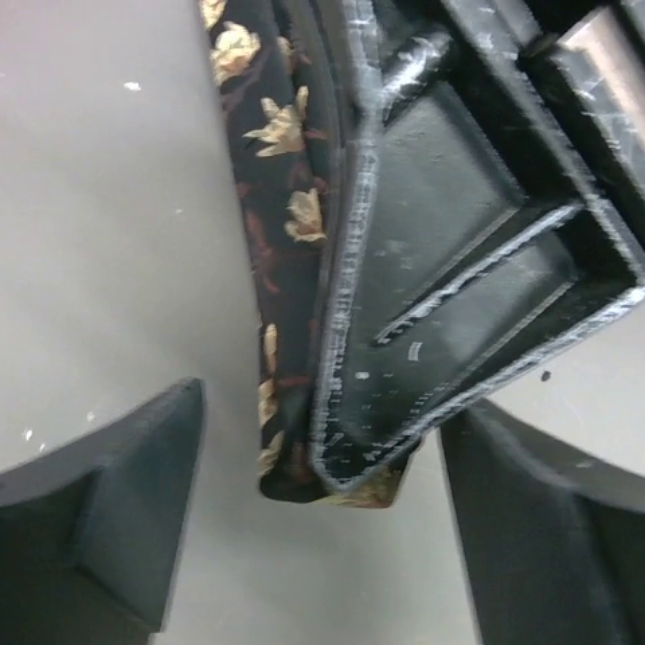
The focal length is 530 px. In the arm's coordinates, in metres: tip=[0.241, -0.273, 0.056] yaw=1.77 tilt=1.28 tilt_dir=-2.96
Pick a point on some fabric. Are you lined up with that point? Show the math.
Fabric: at (264, 73)
Spot straight below the gripper: (317, 390)
Error right in the picture: about -0.022 m
Error up in the picture: about 0.134 m
Picture right, in the arm's axes = (cos(yaw), sin(yaw)) = (cos(1.77), sin(1.77)) = (-0.198, 0.980)
Picture up, in the arm's axes = (-sin(yaw), cos(yaw)) = (-0.980, -0.198)
Move = error right * picture right + error up * picture up = -0.022 * (-0.198, 0.980) + 0.134 * (-0.980, -0.198) = (-0.127, -0.048) m
New position = tip + move = (0.241, -0.273) + (-0.127, -0.048) = (0.114, -0.321) m
Length of the move = sqrt((-0.127)^2 + (-0.048)^2) = 0.136 m
Lined up (within 0.02 m)? 0.136 >= 0.02, so no
